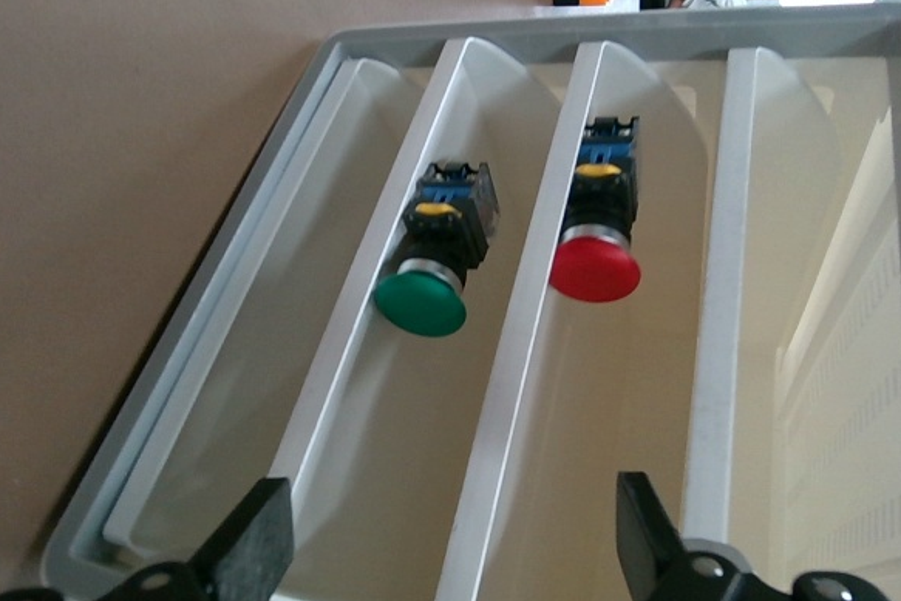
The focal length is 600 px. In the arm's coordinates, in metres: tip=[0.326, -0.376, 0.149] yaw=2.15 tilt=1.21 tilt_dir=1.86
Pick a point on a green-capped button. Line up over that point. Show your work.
Green-capped button: pixel (424, 294)
Going straight down, the gripper lands at: (72, 389)
Gap right in the image ~ 0.067 m
Gap up in the image ~ 0.027 m
Image right, in the arm's axes = (cos(yaw), sin(yaw)) = (cos(2.15), sin(2.15)) = (-0.547, 0.837)
Image up, in the arm's axes = (-sin(yaw), cos(yaw)) = (-0.837, -0.547)
Move = gap right * image right + gap up * image up = 0.067 * (-0.547, 0.837) + 0.027 * (-0.837, -0.547) = (-0.059, 0.041) m
Target = tip + move = (0.326, -0.376) + (-0.059, 0.041) = (0.267, -0.335) m
Distance to move = sqrt((-0.059)**2 + 0.041**2) = 0.072 m
Lined up to begin with (within 0.02 m)? 0.072 >= 0.02, so no
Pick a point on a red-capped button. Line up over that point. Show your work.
Red-capped button: pixel (595, 257)
Going straight down, the gripper lands at: (72, 389)
Gap right in the image ~ 0.079 m
Gap up in the image ~ 0.044 m
Image right, in the arm's axes = (cos(yaw), sin(yaw)) = (cos(2.15), sin(2.15)) = (-0.547, 0.837)
Image up, in the arm's axes = (-sin(yaw), cos(yaw)) = (-0.837, -0.547)
Move = gap right * image right + gap up * image up = 0.079 * (-0.547, 0.837) + 0.044 * (-0.837, -0.547) = (-0.080, 0.042) m
Target = tip + move = (0.326, -0.376) + (-0.080, 0.042) = (0.246, -0.334) m
Distance to move = sqrt((-0.080)**2 + 0.042**2) = 0.090 m
Lined up to begin with (within 0.02 m)? 0.090 >= 0.02, so no
